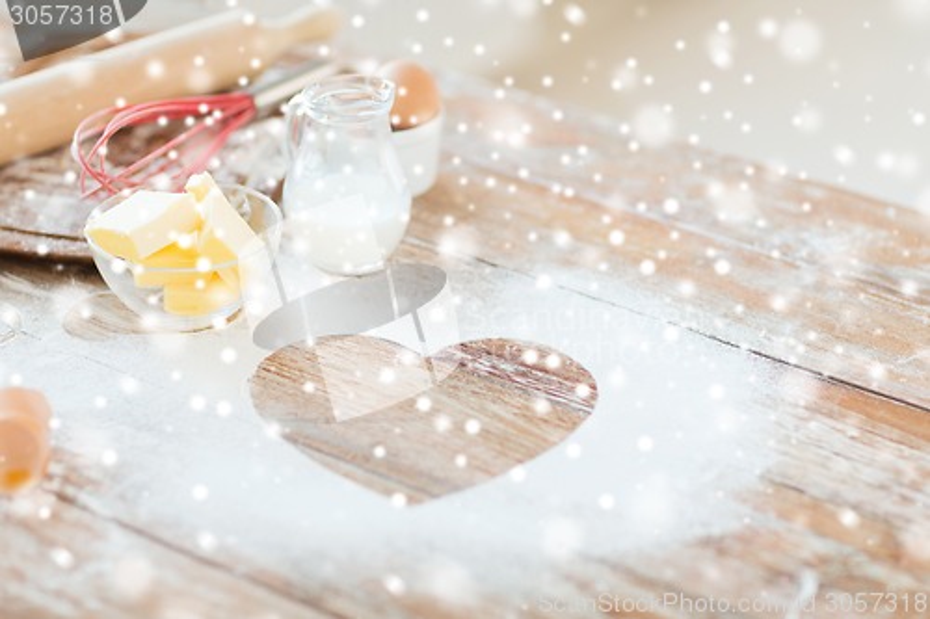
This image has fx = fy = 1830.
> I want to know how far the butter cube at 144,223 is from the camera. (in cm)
94.8 cm.
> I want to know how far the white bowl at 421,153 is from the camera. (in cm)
111.8 cm.
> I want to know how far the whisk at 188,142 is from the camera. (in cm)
115.5 cm.
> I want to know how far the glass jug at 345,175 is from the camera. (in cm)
104.0 cm.
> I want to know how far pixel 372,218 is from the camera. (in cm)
103.0 cm.
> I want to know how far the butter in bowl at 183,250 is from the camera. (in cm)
96.3 cm.
